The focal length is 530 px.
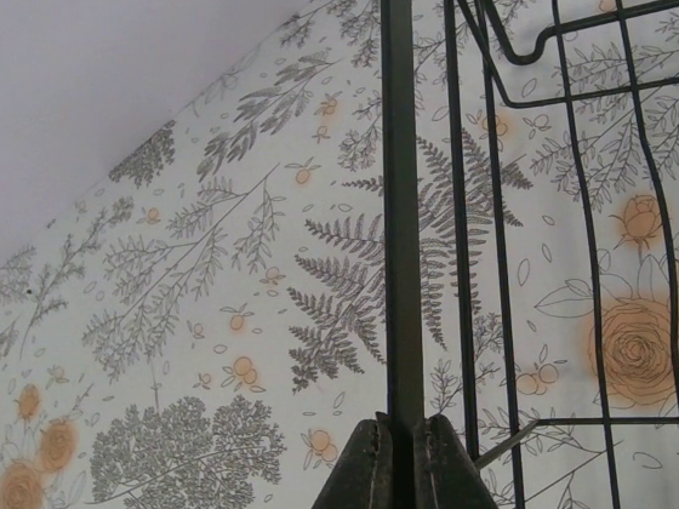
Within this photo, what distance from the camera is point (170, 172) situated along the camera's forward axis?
1.115ft

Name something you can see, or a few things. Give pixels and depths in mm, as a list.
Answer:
- dish rack (398, 210): 97 mm

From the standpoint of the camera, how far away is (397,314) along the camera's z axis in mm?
92

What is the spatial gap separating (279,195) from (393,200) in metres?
0.208

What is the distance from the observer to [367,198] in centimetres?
27.5

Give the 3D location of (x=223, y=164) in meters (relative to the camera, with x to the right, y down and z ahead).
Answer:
(-0.068, -0.054, 0.322)

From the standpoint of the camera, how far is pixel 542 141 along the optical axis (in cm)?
24.0

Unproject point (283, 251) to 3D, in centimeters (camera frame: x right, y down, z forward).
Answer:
(-3.0, -0.2, 29.2)

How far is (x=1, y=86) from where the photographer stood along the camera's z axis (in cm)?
28.4

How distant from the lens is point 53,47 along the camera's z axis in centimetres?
27.8

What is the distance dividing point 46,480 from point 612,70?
15.38 inches

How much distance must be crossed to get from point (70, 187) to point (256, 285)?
15.8 centimetres

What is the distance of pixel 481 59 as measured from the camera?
0.258 m

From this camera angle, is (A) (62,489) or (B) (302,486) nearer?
(B) (302,486)

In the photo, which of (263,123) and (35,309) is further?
(35,309)

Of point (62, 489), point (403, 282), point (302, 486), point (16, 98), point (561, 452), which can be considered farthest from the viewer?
point (62, 489)

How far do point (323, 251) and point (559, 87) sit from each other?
14.3cm

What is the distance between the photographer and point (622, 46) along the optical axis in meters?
0.232
